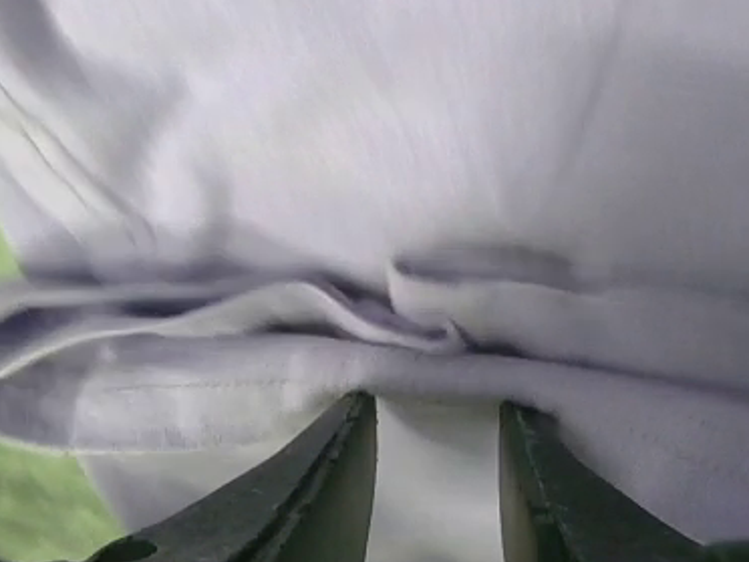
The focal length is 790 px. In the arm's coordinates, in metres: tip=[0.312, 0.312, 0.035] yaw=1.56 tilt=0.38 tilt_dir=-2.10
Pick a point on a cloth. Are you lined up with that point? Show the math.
Cloth: pixel (677, 142)
Spot straight below the gripper: (438, 400)
Offset right in the image ≈ 0.035 m
Offset up in the image ≈ 0.055 m
Image right, in the arm's axes = (cos(yaw), sin(yaw)) = (cos(1.56), sin(1.56)) = (0.011, 1.000)
Image up, in the arm's axes = (-sin(yaw), cos(yaw)) = (-1.000, 0.011)
Move = offset right × image right + offset up × image up = 0.035 × (0.011, 1.000) + 0.055 × (-1.000, 0.011) = (-0.055, 0.036) m
New position = tip + move = (0.312, 0.312) + (-0.055, 0.036) = (0.257, 0.348) m
Distance to move = √((-0.055)² + 0.036²) = 0.066 m
Lined up (within 0.02 m)? 0.066 ≥ 0.02, so no
